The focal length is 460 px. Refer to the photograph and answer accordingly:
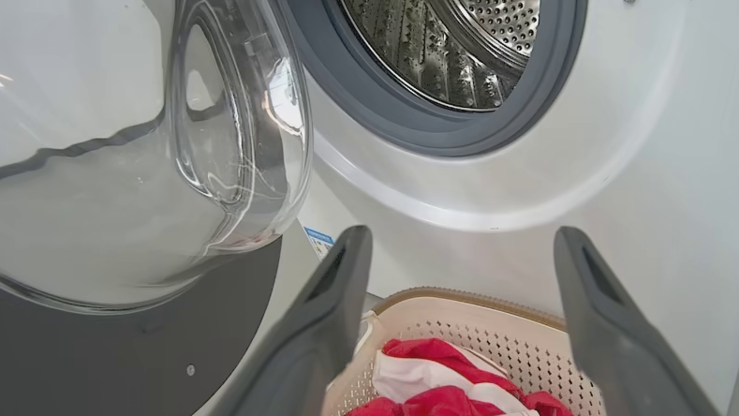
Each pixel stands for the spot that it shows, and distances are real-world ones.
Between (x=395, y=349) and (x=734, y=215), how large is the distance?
1.236 feet

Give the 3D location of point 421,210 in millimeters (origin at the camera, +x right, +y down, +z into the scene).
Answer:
(60, 3, 530)

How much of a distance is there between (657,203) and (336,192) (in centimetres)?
39.8

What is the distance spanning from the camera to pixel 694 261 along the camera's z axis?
0.319m

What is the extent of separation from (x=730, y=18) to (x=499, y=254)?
30.6 cm

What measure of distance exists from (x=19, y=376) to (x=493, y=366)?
41.7 cm

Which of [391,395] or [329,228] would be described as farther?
[329,228]

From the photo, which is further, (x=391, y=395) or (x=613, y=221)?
(x=391, y=395)

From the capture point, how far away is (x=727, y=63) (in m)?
0.224

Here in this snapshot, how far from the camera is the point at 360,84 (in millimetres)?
517

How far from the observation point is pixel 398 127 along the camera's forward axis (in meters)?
0.489

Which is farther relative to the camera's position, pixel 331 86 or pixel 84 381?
pixel 331 86

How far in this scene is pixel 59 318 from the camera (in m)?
0.288

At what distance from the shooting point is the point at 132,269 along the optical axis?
31.3 centimetres

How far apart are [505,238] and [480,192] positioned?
0.172 feet

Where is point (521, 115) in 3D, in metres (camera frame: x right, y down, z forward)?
(0.127, -0.077, 0.365)

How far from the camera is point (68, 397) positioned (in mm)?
292

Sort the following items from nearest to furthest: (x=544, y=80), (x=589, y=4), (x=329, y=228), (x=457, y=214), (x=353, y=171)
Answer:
(x=589, y=4) → (x=544, y=80) → (x=457, y=214) → (x=353, y=171) → (x=329, y=228)

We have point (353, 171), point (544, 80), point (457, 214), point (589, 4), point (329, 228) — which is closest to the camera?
point (589, 4)

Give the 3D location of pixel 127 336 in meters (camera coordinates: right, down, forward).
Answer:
(-0.151, 0.081, 0.326)

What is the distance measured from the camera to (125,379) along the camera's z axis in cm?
32.2

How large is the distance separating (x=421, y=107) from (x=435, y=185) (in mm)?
89

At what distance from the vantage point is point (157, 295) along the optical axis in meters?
0.338
